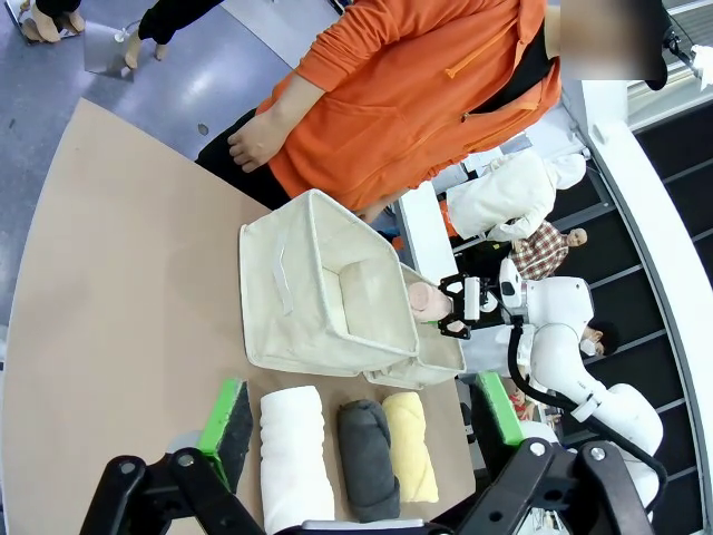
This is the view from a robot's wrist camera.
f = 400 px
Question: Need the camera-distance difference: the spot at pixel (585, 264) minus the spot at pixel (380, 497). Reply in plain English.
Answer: Just about 314.3cm.

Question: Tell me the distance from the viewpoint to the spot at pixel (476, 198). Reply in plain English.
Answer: Approximately 197.8cm.

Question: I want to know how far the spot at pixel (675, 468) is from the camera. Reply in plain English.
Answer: Somewhere near 263.2cm.

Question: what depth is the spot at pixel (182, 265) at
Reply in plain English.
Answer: Close to 47.2cm.

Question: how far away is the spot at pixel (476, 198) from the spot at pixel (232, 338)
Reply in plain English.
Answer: Roughly 173.0cm.

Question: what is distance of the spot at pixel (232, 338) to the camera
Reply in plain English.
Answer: 50.5cm or so.

